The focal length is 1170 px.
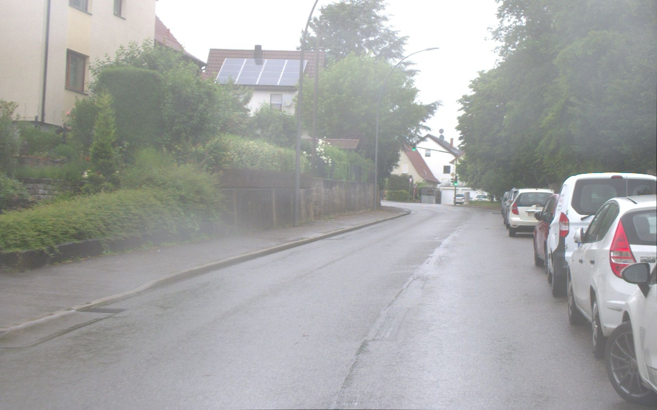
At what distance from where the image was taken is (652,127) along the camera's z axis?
25263 mm

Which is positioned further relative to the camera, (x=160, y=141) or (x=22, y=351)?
(x=160, y=141)

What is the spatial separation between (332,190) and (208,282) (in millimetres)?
31512

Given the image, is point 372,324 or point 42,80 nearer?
point 372,324

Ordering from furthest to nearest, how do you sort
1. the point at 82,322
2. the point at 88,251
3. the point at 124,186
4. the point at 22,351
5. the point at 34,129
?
the point at 34,129, the point at 124,186, the point at 88,251, the point at 82,322, the point at 22,351

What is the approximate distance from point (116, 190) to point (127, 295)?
941cm

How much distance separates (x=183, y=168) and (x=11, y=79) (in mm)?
11501

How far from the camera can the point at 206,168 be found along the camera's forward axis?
1210 inches

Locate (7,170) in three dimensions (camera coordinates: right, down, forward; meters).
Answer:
(-6.63, -0.64, 24.39)

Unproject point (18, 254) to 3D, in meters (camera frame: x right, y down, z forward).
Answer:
(-4.68, 0.81, 17.83)

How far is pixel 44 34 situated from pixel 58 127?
3.07 meters

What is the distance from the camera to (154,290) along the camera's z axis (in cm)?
1715

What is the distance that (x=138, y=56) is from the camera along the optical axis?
127ft

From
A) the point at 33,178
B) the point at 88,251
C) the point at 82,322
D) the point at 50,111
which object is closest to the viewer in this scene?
the point at 82,322

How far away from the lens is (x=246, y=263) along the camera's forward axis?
75.8 feet

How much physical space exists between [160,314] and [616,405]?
22.9 ft

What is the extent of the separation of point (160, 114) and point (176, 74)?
612 centimetres

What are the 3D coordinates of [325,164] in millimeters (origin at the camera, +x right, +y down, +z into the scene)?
(-24, -1583, 50619)

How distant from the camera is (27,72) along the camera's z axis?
126 feet

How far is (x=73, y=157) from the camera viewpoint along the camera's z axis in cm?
3131

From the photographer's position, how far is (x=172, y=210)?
2613 cm

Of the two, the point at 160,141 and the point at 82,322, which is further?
the point at 160,141

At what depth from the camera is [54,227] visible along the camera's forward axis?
1915cm
